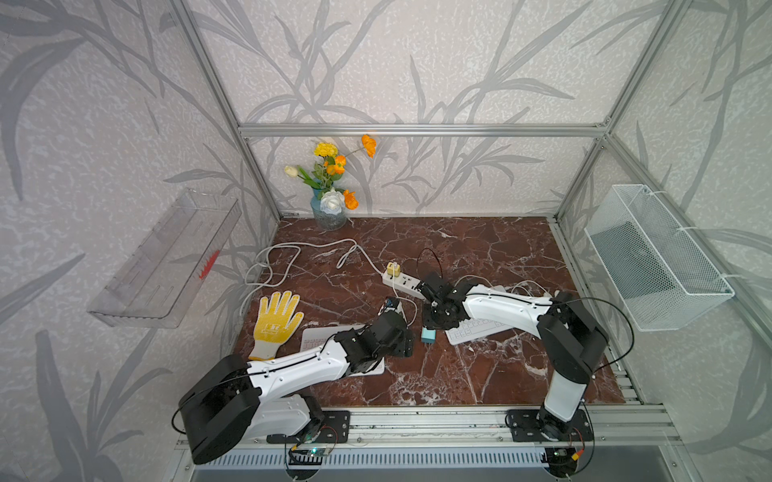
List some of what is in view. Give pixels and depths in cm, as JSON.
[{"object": "glass vase with flowers", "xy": [329, 204], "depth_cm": 90.1}, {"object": "grey power strip cable", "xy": [292, 244], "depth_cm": 113.7}]
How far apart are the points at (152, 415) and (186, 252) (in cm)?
38.1
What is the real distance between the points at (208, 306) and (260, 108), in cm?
61.8
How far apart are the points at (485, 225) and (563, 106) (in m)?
0.485
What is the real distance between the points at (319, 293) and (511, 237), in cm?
75.4
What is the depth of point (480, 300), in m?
0.611
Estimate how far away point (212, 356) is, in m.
0.873
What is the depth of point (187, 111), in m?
0.773
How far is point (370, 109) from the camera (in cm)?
93.5
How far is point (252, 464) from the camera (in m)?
0.707
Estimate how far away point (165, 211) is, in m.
0.699
